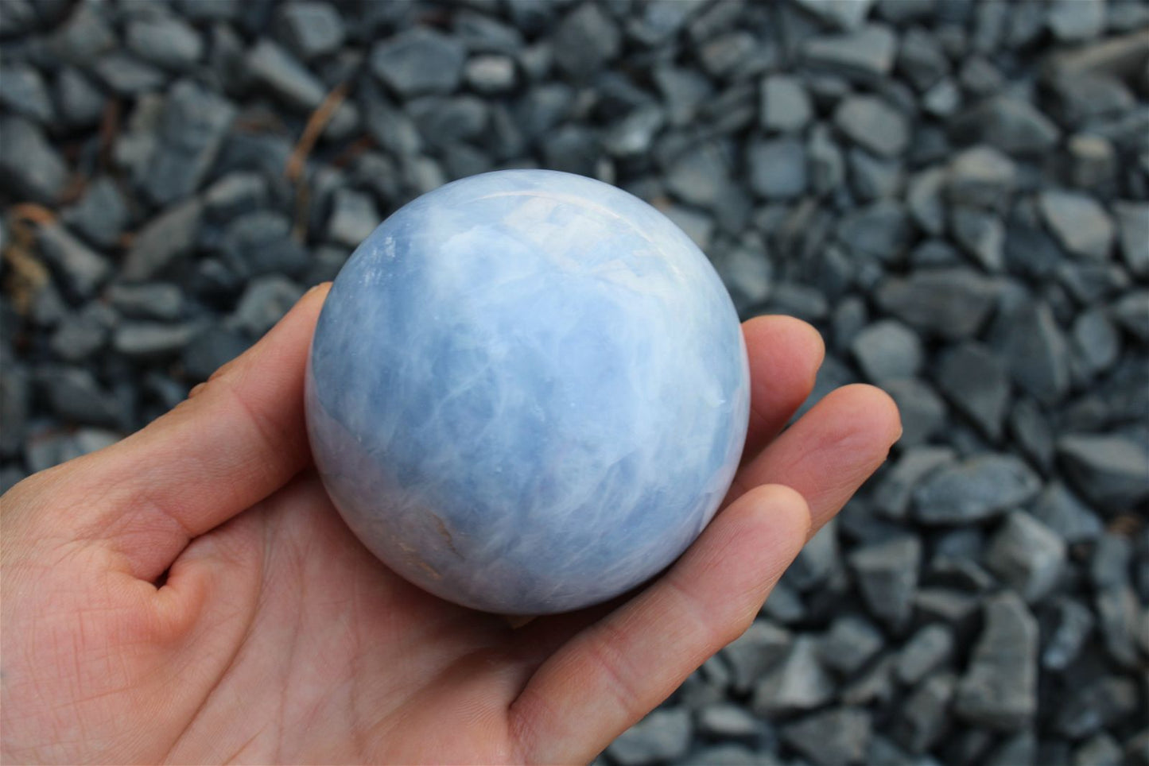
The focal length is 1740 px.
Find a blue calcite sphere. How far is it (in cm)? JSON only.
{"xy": [527, 391], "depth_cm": 30.9}
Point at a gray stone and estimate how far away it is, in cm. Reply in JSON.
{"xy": [1002, 668], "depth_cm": 43.2}
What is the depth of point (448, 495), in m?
0.314
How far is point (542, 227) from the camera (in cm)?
32.1
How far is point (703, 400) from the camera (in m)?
0.320
